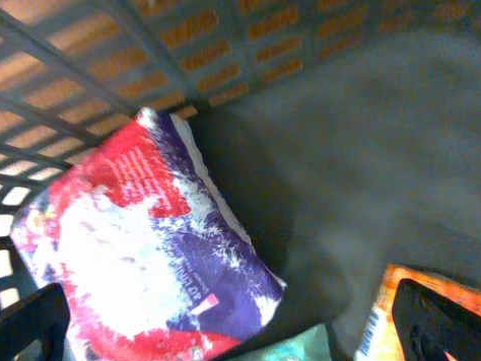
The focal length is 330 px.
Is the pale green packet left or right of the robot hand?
right

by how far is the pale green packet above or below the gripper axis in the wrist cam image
down: 10.5cm

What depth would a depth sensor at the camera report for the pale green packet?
19.7cm

